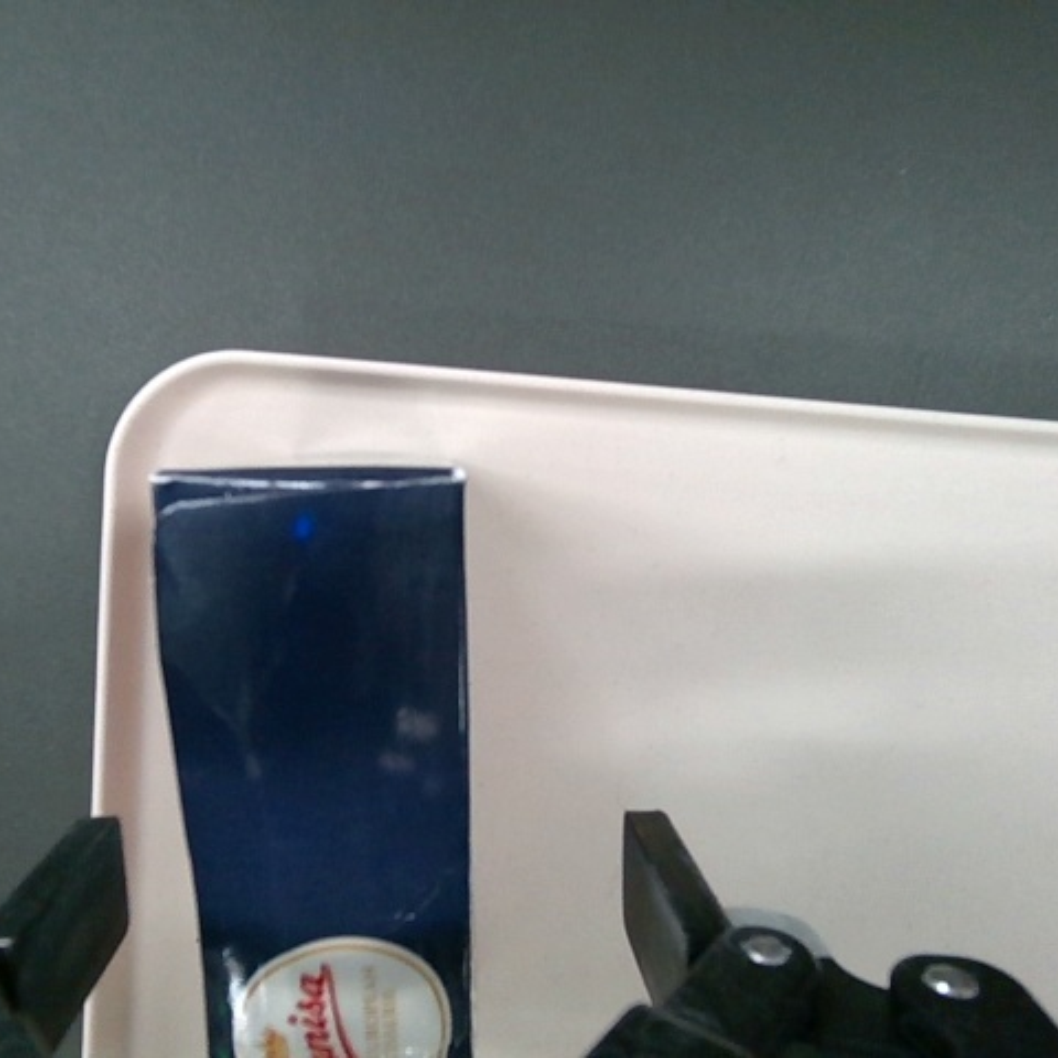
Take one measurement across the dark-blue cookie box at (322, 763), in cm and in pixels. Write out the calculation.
Physical size ≈ 4.5 cm
Opposite edges: (176, 766), (467, 761)
Apparent size = √((467 − 176)² + (766 − 761)²) = 291 px
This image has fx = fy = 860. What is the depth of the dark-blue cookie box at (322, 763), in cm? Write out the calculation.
Distance from the camera = focal length × physical size ÷ apparent size = 860 × 4.5 ÷ 291 = 13.3 cm
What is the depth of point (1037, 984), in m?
0.255
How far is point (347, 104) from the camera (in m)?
0.228
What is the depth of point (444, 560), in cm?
13.3
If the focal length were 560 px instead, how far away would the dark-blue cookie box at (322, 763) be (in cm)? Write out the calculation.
Distance from the camera = focal length × physical size ÷ apparent size = 560 × 4.5 ÷ 291 = 8.7 cm
